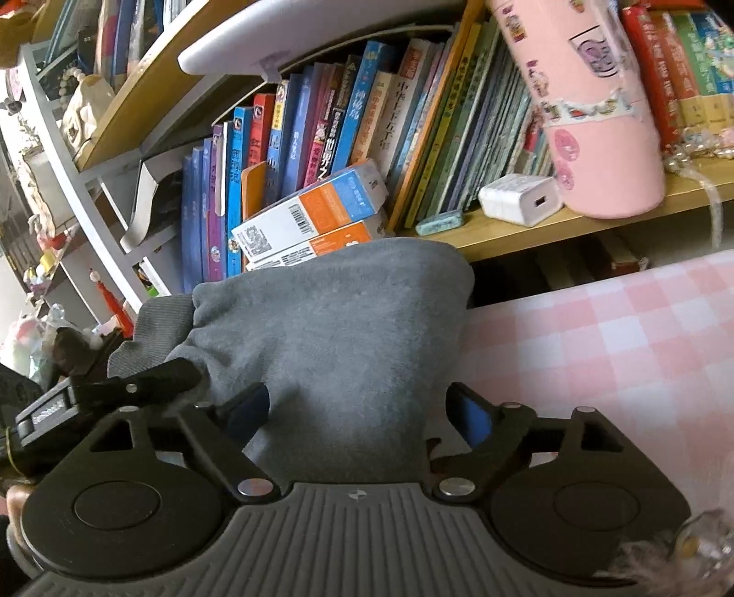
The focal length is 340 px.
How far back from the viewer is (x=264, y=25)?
0.163m

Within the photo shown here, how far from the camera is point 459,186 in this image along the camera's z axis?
269 millimetres

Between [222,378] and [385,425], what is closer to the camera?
[385,425]

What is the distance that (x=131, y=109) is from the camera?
0.933 ft

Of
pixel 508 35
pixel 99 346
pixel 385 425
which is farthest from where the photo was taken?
pixel 99 346

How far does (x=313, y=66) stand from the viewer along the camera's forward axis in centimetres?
25.7

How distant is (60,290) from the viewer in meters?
0.638

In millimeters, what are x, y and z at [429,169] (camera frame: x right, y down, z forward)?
(63, -115, 270)

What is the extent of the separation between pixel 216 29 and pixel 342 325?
21.2cm

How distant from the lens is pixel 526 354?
0.176 meters

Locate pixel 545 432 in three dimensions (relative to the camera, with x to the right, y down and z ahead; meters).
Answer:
(0.048, 0.032, 0.073)

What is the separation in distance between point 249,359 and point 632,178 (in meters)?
0.241

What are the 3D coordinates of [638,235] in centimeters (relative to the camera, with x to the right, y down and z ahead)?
(29.1, -7.2, 25.6)

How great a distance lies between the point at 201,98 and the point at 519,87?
37.0 cm

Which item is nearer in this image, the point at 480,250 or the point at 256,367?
the point at 256,367

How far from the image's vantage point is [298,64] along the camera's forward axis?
25.0 centimetres

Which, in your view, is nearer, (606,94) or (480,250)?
(606,94)

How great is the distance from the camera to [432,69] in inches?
9.15

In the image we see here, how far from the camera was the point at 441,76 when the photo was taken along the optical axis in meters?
0.218

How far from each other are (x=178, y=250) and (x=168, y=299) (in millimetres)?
308

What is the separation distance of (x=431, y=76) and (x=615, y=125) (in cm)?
16.0

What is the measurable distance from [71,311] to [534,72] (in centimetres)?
97.2

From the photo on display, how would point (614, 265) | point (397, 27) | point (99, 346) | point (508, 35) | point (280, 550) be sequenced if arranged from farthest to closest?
1. point (99, 346)
2. point (614, 265)
3. point (397, 27)
4. point (508, 35)
5. point (280, 550)
